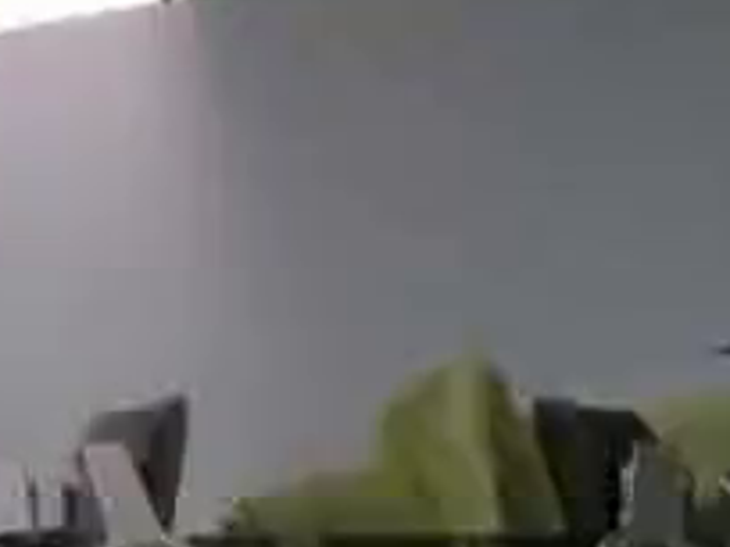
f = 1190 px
Of the spot at pixel (130, 380) and the spot at pixel (438, 141), the one farther from the camera is the spot at pixel (438, 141).
Depth comparison of the spot at pixel (642, 44) and the spot at pixel (581, 284): the farther is the spot at pixel (642, 44).
The distance from the camera to the spot at pixel (152, 66) is 0.521 m.
